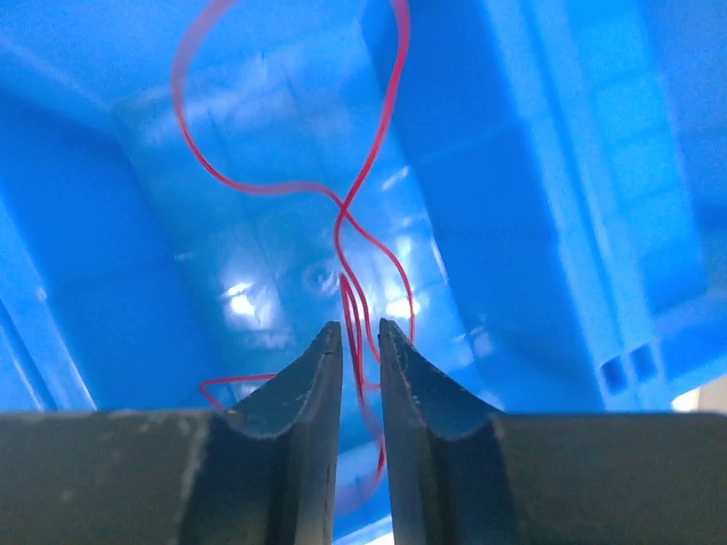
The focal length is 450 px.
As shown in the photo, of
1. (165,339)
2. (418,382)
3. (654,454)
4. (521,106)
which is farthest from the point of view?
(165,339)

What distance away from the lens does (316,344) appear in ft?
0.398

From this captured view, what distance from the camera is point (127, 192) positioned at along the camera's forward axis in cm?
18.9

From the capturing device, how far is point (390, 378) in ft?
0.359

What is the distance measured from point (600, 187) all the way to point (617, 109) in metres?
0.149

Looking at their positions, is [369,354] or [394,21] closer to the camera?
[394,21]

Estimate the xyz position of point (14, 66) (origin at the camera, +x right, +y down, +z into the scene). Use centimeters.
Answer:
(-10.3, -6.1, 13.2)

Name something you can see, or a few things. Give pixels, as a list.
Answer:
- loose red cable [341, 216]

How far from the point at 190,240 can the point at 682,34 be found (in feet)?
0.882

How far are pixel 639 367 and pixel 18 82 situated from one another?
20.9 cm

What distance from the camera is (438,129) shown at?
181mm

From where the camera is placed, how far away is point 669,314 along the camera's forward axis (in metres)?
0.254

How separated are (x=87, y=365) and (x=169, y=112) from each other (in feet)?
0.445

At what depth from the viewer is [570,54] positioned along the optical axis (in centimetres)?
12.5

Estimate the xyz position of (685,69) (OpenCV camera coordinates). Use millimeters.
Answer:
(168, -106, 232)

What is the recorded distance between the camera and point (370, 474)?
0.230m

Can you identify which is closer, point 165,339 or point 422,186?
point 165,339

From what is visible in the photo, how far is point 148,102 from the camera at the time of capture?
20.5 cm
